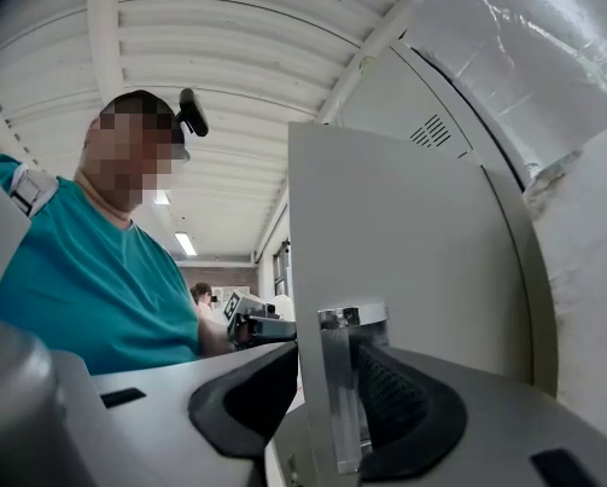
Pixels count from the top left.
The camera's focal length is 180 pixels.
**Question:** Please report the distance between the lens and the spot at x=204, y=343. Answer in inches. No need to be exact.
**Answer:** 14 in

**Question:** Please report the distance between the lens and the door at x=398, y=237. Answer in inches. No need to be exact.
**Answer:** 4 in

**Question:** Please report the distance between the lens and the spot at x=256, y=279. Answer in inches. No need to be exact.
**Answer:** 209 in

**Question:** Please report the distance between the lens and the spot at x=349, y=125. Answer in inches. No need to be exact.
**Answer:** 20 in

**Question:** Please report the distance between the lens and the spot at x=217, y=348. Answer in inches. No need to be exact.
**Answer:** 13 in

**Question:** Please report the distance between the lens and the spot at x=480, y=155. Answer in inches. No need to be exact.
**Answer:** 7 in

